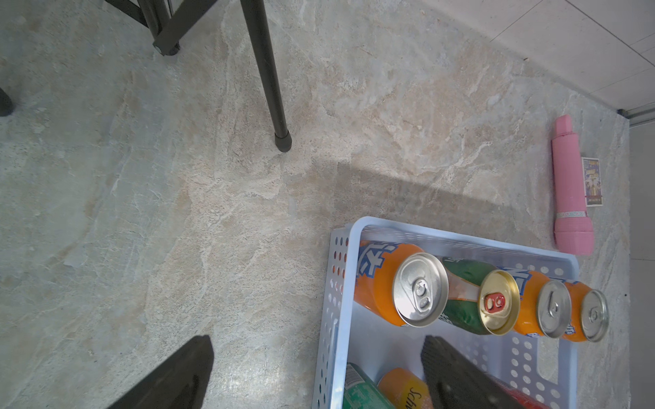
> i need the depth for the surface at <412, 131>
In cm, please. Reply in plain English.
From where the picture was taken, the surface at <412, 131> is about 32.2 cm away.
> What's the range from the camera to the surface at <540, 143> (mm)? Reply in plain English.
Along the camera's viewing axis, the surface at <540, 143> is 418 mm out.
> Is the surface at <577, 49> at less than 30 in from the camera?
Yes
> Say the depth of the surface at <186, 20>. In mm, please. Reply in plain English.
The depth of the surface at <186, 20> is 159 mm.
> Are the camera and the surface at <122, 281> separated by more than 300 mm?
No
